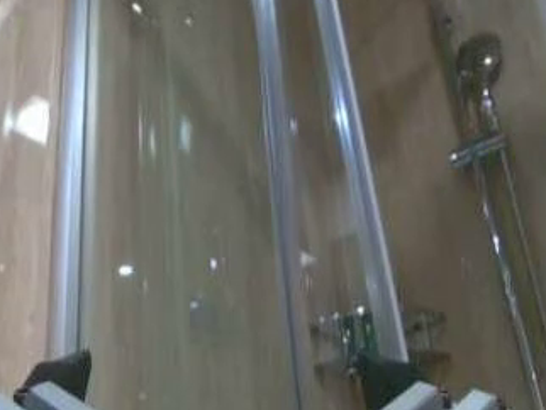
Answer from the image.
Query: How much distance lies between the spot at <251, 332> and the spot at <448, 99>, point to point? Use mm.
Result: 983 mm
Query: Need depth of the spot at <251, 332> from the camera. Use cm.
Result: 58.6 cm
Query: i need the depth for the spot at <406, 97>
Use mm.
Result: 1482 mm
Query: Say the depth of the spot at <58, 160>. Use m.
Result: 0.831 m
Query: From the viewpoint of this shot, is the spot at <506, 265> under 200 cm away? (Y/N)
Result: Y
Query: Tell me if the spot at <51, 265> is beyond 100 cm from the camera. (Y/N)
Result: N
